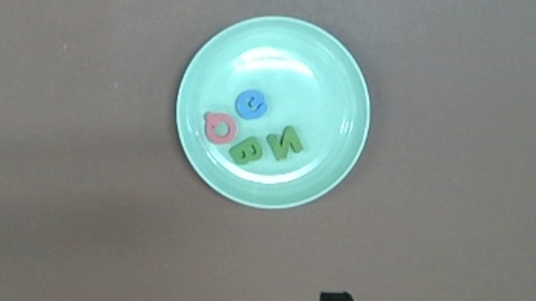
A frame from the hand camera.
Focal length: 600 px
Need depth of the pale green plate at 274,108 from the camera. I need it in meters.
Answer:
0.633
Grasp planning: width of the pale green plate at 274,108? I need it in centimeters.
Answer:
19.8
